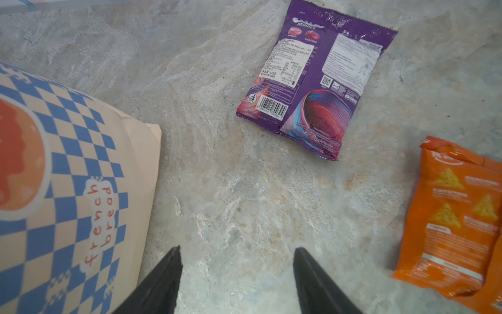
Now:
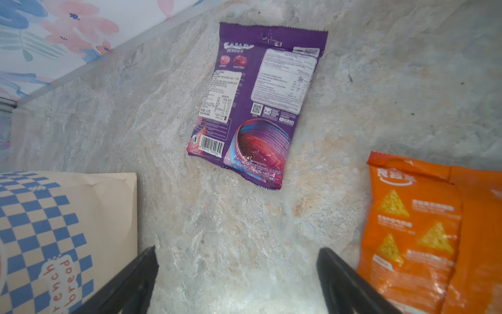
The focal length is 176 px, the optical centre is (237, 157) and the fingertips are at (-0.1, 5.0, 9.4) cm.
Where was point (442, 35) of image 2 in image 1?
[469, 63]
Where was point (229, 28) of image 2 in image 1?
[302, 5]
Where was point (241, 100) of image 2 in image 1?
[311, 70]
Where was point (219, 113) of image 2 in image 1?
[286, 77]
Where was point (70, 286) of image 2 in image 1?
[109, 222]
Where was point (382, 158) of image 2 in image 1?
[435, 142]
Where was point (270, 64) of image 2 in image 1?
[342, 45]
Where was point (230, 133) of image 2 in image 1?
[296, 98]
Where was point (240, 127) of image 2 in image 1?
[308, 94]
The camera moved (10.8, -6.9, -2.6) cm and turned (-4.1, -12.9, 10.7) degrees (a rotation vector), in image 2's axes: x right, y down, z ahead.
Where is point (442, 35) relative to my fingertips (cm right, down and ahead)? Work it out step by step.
Match in image 1: (469, 63)
Lens distortion: small
With the camera's turn undone = (469, 63) rotated by (4.1, 12.9, -10.7) degrees = (612, -74)
Parallax in x = 612 - 442 = 170 px
Pixels from centre = 612 - 237 = 375 px
Depth = (focal length * move right - pixels from centre * move ahead) / parallax = (176 * 10.8 - 375 * (-2.6)) / 170 = (1900.8 - (-975)) / 170 = 2875.8 / 170 = 16.9 cm
Right of the camera: about 19.7 cm
Down from the camera: about -10.9 cm
From the fingertips = (right, down, depth) - fingertips = (19.7, -10.9, 16.9) - (-0.1, 5.0, 9.4) = (19.8, -15.9, 7.5) cm
Is that point where the fingertips would close? no
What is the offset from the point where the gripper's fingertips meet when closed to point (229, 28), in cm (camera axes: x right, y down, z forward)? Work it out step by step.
Match in image 1: (302, 5)
Lens distortion: small
With the camera's turn undone = (302, 5) rotated by (4.1, 12.9, -10.7) degrees = (321, -52)
Parallax in x = 321 - 229 = 92 px
Pixels from centre = 321 - 237 = 84 px
Depth = (focal length * move right - pixels from centre * move ahead) / parallax = (176 * 10.8 - 84 * (-2.6)) / 92 = (1900.8 - (-218.4)) / 92 = 2119.2 / 92 = 23.0 cm
Right of the camera: about -1.0 cm
Down from the camera: about -15.8 cm
From the fingertips = (right, down, depth) - fingertips = (-1.0, -15.8, 23.0) - (-0.1, 5.0, 9.4) = (-0.9, -20.8, 13.6) cm
Is that point where the fingertips would close? no
